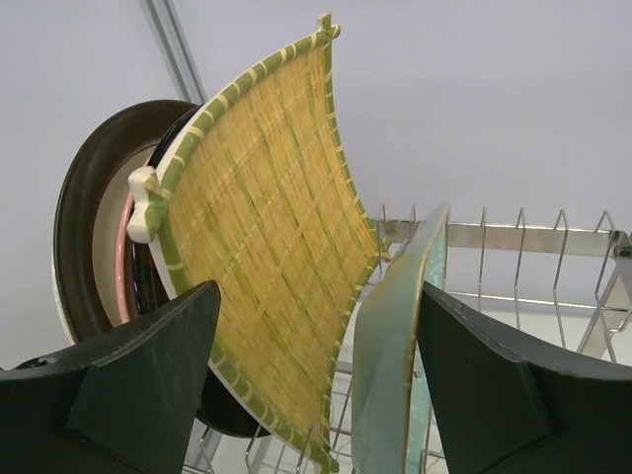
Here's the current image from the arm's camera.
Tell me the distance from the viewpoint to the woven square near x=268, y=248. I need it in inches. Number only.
8.6

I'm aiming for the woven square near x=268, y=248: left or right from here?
left

